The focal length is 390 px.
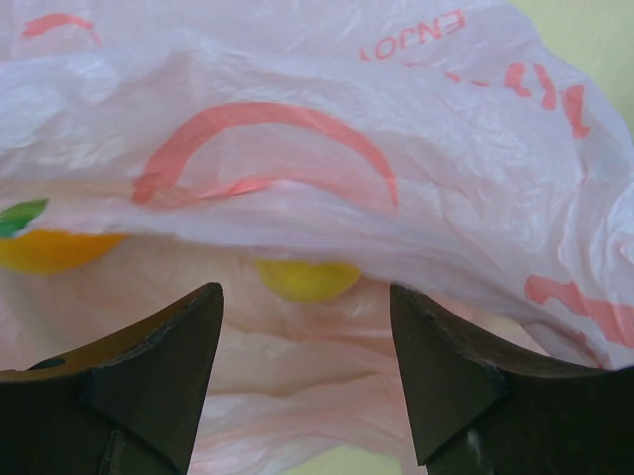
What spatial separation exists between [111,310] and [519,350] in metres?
0.227

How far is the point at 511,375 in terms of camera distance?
0.060 meters

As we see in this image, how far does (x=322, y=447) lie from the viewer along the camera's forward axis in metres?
0.235

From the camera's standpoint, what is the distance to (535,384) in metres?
0.050

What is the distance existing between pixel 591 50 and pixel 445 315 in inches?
8.45

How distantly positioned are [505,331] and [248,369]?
15.2 cm

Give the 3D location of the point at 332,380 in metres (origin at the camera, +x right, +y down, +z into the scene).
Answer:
(0.008, 0.082, 0.228)

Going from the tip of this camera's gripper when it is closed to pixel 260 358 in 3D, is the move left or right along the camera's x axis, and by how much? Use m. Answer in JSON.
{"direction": "left", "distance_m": 0.029}

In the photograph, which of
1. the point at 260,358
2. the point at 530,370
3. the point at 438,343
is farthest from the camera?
the point at 260,358

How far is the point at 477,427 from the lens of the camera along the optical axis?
0.068 metres

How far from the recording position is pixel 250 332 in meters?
0.234

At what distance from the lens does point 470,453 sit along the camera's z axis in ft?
0.240

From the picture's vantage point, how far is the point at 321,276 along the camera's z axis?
197mm

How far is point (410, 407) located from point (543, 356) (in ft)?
0.170

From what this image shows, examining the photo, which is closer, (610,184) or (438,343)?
(438,343)

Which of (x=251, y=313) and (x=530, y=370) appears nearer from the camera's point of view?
(x=530, y=370)

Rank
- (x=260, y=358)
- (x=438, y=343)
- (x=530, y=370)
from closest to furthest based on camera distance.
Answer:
1. (x=530, y=370)
2. (x=438, y=343)
3. (x=260, y=358)

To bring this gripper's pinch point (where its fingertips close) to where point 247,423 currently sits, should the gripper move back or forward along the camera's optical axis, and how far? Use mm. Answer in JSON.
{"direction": "forward", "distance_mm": 80}

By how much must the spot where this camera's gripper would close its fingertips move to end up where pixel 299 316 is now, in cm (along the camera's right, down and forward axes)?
(-0.6, 2.5, 8.1)

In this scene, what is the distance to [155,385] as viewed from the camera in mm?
88

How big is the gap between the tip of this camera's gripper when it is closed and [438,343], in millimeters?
68

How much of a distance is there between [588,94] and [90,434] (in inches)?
11.10

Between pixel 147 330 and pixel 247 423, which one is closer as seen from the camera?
pixel 147 330

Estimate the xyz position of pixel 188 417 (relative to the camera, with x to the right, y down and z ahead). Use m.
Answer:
(-0.037, 0.051, 0.111)

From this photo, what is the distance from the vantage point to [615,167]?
224 millimetres

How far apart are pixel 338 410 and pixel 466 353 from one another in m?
0.174

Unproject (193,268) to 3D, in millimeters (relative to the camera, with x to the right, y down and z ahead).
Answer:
(-74, 17, 232)
